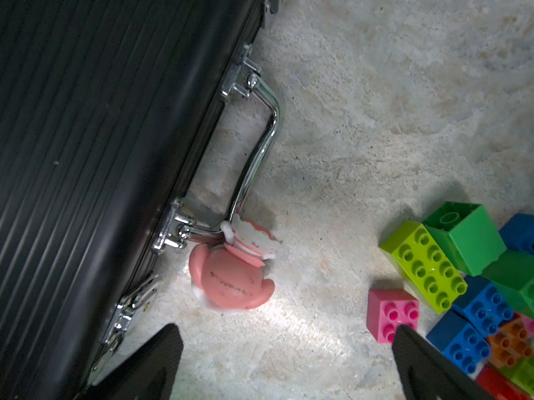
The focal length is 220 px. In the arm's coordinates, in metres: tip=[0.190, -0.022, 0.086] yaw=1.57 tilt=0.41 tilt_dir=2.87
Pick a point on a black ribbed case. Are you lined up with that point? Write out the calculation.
Black ribbed case: pixel (74, 139)
Going straight down, the gripper lands at: (274, 265)
Gap right in the picture ≈ -0.089 m
Gap up in the picture ≈ 0.077 m
Picture right, in the arm's axes = (cos(yaw), sin(yaw)) = (cos(1.57), sin(1.57)) = (0.001, 1.000)
Picture up, in the arm's axes = (-sin(yaw), cos(yaw)) = (-1.000, 0.001)
Move = gap right × picture right + gap up × picture up = -0.089 × (0.001, 1.000) + 0.077 × (-1.000, 0.001) = (-0.077, -0.089) m
Target = tip + move = (0.190, -0.022) + (-0.077, -0.089) = (0.113, -0.111) m
Distance to move = √((-0.077)² + (-0.089)²) = 0.118 m
Lined up (within 0.02 m)? 0.118 ≥ 0.02, so no
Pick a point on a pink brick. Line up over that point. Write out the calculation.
Pink brick: pixel (391, 314)
Going straight down, the gripper lands at: (274, 265)
Gap right in the picture ≈ 0.086 m
Gap up in the picture ≈ -0.031 m
Picture right, in the arm's axes = (cos(yaw), sin(yaw)) = (cos(1.57), sin(1.57)) = (0.001, 1.000)
Picture up, in the arm's axes = (-sin(yaw), cos(yaw)) = (-1.000, 0.001)
Move = gap right × picture right + gap up × picture up = 0.086 × (0.001, 1.000) + (-0.031) × (-1.000, 0.001) = (0.031, 0.086) m
Target = tip + move = (0.190, -0.022) + (0.031, 0.086) = (0.221, 0.064) m
Distance to move = √(0.031² + 0.086²) = 0.091 m
Lined up before moving (within 0.02 m)? 0.091 ≥ 0.02, so no
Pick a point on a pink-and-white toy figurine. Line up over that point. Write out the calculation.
Pink-and-white toy figurine: pixel (229, 274)
Going straight down, the gripper lands at: (274, 265)
Gap right in the picture ≈ -0.029 m
Gap up in the picture ≈ 0.009 m (measured parallel to the ground, though from here the point appears below the landing spot)
Picture right, in the arm's axes = (cos(yaw), sin(yaw)) = (cos(1.57), sin(1.57)) = (0.001, 1.000)
Picture up, in the arm's axes = (-sin(yaw), cos(yaw)) = (-1.000, 0.001)
Move = gap right × picture right + gap up × picture up = -0.029 × (0.001, 1.000) + 0.009 × (-1.000, 0.001) = (-0.009, -0.029) m
Target = tip + move = (0.190, -0.022) + (-0.009, -0.029) = (0.181, -0.051) m
Distance to move = √((-0.009)² + (-0.029)²) = 0.030 m
Lined up before moving (within 0.02 m)? 0.030 ≥ 0.02, so no
